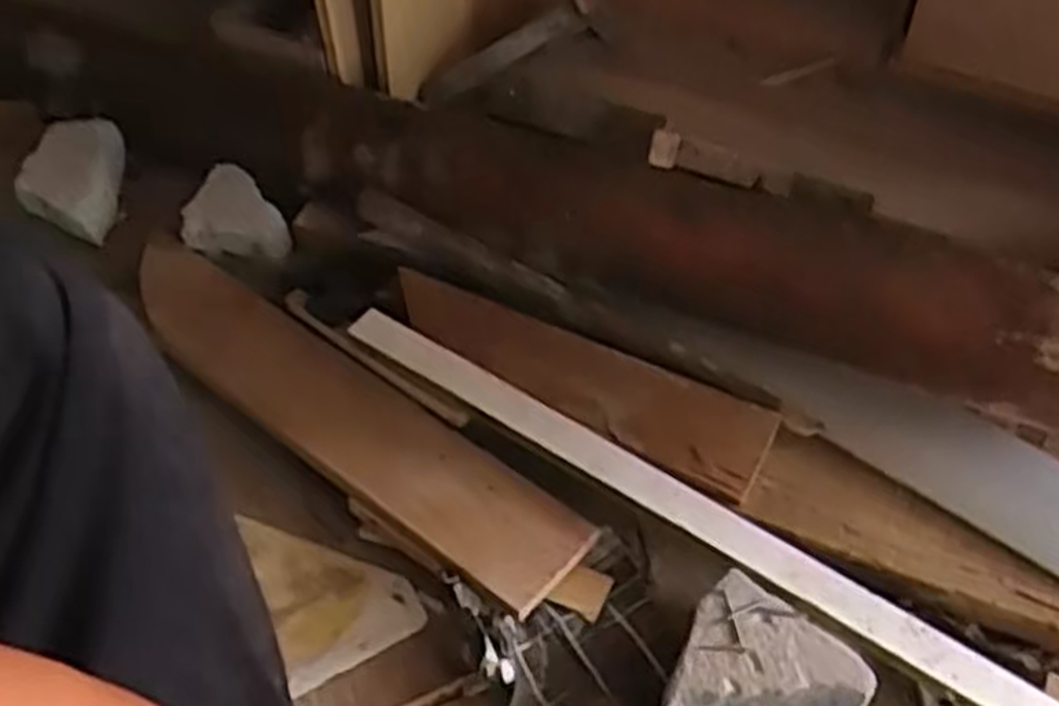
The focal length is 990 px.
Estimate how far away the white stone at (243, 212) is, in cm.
100.4
